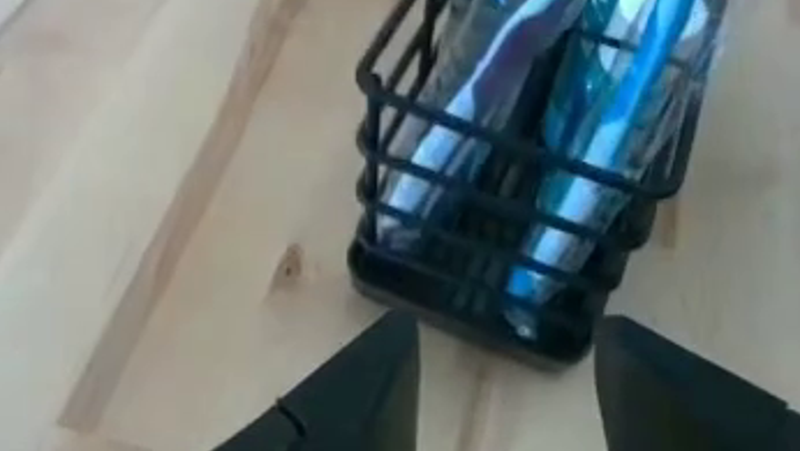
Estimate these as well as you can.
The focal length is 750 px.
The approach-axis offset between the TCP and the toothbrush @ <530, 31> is 13 cm.
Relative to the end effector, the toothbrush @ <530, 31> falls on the right.
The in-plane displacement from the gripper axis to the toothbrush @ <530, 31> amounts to 2 cm right and 3 cm up.
